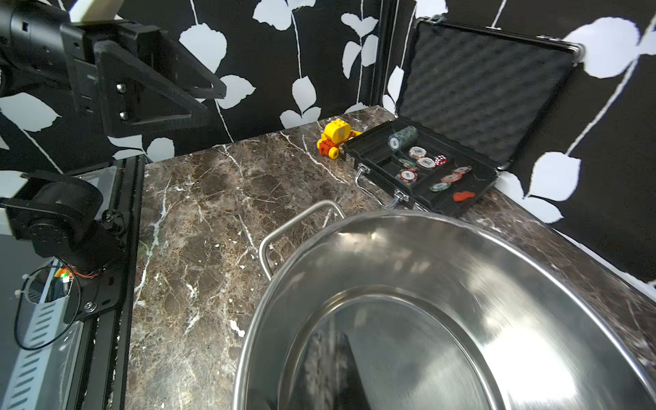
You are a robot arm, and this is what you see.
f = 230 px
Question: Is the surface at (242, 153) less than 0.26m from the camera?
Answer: no

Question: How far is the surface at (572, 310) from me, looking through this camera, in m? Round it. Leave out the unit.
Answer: 0.18

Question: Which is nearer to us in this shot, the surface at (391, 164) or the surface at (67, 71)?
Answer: surface at (67, 71)

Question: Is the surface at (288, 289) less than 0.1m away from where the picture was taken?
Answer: no

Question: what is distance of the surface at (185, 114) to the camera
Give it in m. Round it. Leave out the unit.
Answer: 0.21

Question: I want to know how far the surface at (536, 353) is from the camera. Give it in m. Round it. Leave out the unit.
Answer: 0.21

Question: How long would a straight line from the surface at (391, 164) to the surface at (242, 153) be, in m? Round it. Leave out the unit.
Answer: 0.38

